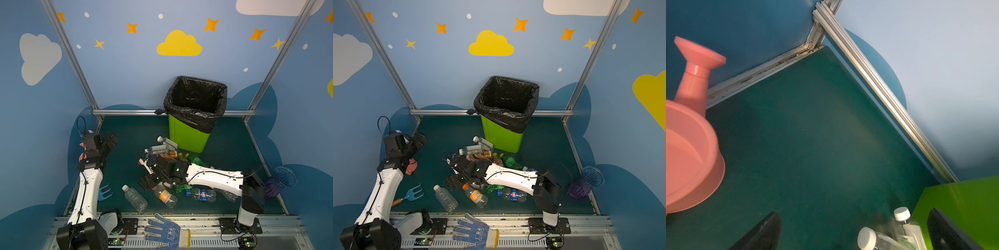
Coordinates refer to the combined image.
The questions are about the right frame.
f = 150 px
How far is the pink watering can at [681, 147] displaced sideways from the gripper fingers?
Left: 6.1 in.

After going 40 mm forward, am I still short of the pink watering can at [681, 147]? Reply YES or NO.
YES.

